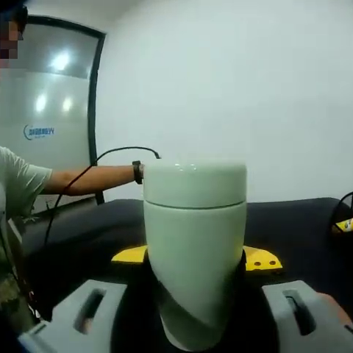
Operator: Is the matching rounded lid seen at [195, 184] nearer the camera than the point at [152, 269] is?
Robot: Yep.
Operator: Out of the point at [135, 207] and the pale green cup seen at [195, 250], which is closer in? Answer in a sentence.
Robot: Of the point at [135, 207] and the pale green cup seen at [195, 250], the shallower in depth is the pale green cup seen at [195, 250].
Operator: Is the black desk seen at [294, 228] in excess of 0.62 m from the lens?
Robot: Nope.
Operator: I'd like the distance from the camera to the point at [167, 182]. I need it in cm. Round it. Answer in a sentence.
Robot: The range from the camera to the point at [167, 182] is 7 cm.
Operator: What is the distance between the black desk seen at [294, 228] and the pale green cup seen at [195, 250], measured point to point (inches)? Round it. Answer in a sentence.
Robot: The actual distance between the black desk seen at [294, 228] and the pale green cup seen at [195, 250] is close to 14 in.
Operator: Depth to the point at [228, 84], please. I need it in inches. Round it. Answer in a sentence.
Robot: From where the picture was taken, the point at [228, 84] is about 21 in away.
